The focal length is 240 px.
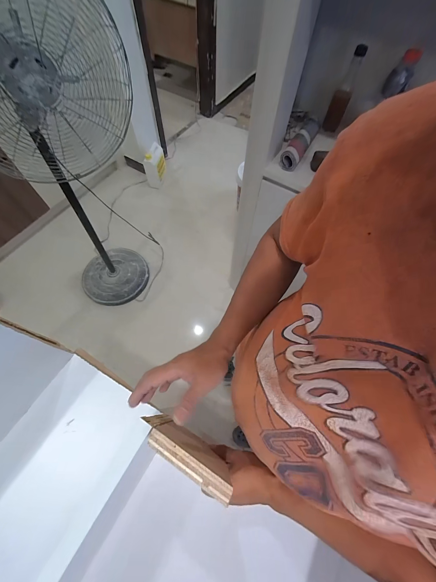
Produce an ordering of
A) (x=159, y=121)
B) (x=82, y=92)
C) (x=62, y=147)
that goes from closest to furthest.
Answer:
(x=82, y=92), (x=62, y=147), (x=159, y=121)

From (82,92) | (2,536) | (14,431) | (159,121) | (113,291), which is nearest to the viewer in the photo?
(2,536)

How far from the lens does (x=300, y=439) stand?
27.5 centimetres

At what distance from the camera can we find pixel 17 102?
0.702m

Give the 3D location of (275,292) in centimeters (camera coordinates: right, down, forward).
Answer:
(9.9, 0.2, 40.5)

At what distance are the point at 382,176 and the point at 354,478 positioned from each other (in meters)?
0.258

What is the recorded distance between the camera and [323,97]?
850mm

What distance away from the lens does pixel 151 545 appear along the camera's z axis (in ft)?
1.358

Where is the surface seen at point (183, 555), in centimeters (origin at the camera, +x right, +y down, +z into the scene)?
(-6.1, 46.5, 41.7)

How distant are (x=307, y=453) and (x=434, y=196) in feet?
0.908

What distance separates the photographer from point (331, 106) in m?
0.749

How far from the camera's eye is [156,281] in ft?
4.915

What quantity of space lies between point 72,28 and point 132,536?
3.941 ft

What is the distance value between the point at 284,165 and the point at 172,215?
3.514ft

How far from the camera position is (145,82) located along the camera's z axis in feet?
5.643

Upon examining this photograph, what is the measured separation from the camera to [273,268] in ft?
1.291

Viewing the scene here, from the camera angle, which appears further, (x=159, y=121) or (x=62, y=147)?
(x=159, y=121)

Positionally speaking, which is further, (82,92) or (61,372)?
(82,92)

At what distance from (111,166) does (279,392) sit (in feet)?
7.461

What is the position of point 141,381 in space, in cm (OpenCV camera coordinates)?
(-11.1, 13.1, 34.5)

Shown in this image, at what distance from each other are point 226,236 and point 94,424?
1428mm

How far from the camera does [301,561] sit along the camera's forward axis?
1.322 feet

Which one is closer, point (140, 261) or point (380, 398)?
point (380, 398)
